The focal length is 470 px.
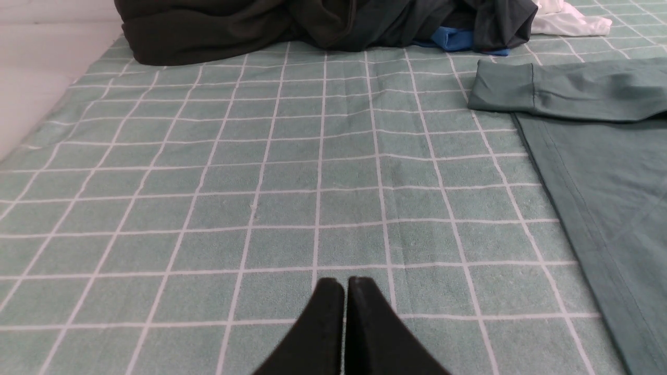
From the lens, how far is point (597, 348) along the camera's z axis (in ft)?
0.819

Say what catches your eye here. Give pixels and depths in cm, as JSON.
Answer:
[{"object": "checked cloth", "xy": [208, 183], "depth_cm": 38.0}]

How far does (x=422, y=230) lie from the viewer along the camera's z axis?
0.324 m

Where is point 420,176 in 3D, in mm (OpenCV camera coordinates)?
(67, -13, 373)

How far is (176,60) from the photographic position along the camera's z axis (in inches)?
22.24

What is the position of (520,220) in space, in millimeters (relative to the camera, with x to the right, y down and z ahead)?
(128, 19, 328)

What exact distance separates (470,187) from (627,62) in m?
0.296

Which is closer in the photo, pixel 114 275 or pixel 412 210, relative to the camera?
pixel 114 275

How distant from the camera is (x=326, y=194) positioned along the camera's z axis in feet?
1.184

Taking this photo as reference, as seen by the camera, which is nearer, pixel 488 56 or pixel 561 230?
pixel 561 230

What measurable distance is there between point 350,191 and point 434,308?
12.0 cm

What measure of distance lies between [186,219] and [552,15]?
1.705 feet

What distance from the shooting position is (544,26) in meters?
0.586

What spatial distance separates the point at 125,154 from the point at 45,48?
1.260 feet

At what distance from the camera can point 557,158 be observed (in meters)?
0.382

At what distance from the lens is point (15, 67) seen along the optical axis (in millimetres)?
620

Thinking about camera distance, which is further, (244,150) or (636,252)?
(244,150)

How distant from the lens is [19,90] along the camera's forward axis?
55.7cm
